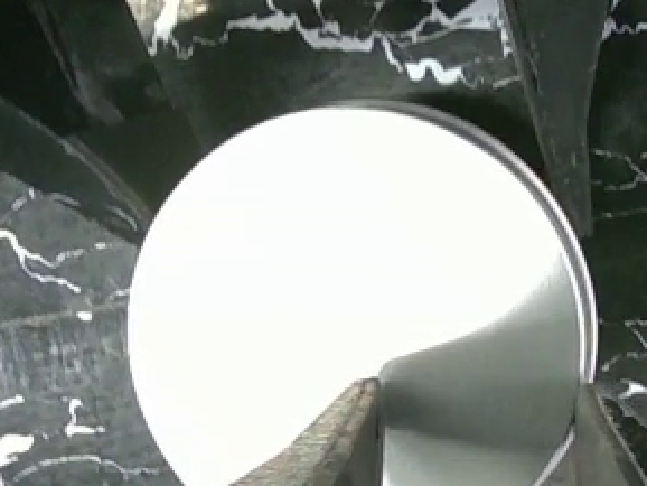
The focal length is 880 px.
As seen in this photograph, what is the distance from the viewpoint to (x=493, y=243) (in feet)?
0.476

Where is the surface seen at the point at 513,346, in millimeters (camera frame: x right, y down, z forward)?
(32, 17, 144)

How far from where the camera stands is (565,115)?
0.164 meters

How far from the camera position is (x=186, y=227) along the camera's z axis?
16.0cm

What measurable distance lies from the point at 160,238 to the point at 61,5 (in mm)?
48

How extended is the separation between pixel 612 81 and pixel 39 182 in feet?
0.414

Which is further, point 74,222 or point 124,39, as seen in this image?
point 74,222

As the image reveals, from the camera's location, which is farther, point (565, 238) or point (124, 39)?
point (124, 39)

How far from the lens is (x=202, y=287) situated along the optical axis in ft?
0.524

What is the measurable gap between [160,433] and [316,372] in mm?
32

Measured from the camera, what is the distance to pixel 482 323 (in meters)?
0.146

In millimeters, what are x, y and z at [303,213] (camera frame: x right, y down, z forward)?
(-3, -5, 154)

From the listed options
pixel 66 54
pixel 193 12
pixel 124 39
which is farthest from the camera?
pixel 193 12

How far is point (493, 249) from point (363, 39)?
9.2cm

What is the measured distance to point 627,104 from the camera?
202 mm

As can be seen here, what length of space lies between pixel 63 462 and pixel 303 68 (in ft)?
0.411

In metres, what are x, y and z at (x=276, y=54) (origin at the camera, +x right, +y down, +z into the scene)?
(-0.011, -0.047, 0.226)

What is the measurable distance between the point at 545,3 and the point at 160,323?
0.086 metres

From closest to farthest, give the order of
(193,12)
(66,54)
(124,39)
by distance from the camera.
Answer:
(66,54), (124,39), (193,12)

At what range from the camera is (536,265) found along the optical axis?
14.3 centimetres

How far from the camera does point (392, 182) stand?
150 millimetres

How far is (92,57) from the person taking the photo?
179 mm
